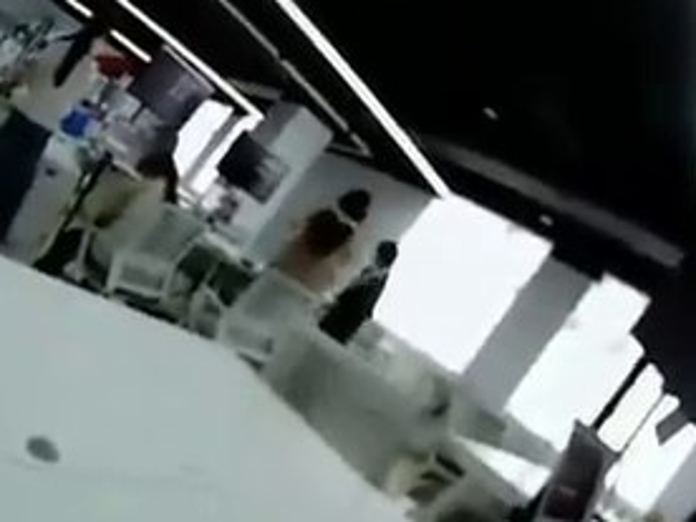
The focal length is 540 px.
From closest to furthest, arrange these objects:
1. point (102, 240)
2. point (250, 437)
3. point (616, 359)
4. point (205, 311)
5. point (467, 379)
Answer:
point (250, 437)
point (102, 240)
point (205, 311)
point (616, 359)
point (467, 379)

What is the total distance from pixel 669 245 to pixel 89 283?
13.092 feet

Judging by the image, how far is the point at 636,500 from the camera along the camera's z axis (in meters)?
3.556

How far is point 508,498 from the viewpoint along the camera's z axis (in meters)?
2.073

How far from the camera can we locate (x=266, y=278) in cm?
328.2

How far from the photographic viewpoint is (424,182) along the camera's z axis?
19.385 ft

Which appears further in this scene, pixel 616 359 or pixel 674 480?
pixel 616 359

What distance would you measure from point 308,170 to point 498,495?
515.8 centimetres

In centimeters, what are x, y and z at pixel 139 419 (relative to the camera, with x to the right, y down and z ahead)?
(-29.5, 19.1, 67.8)

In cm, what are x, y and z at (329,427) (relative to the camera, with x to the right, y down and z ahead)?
(-5.4, 40.7, 129.4)

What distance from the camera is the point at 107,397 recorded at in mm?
682

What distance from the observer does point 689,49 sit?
216.1 centimetres

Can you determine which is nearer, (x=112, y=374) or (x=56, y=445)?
(x=56, y=445)

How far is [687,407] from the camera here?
92.4 centimetres

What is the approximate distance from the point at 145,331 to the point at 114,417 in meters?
0.425

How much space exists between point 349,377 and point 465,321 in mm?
3978

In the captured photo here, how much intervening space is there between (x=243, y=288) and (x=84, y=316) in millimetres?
2462

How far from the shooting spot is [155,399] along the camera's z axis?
2.542ft

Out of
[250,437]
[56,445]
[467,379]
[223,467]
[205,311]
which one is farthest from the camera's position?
[467,379]

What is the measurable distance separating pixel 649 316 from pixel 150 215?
2439mm

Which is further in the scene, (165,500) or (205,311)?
(205,311)

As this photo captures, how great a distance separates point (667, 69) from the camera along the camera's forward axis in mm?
2404

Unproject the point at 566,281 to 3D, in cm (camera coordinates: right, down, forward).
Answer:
(208.7, 15.0, 489.0)
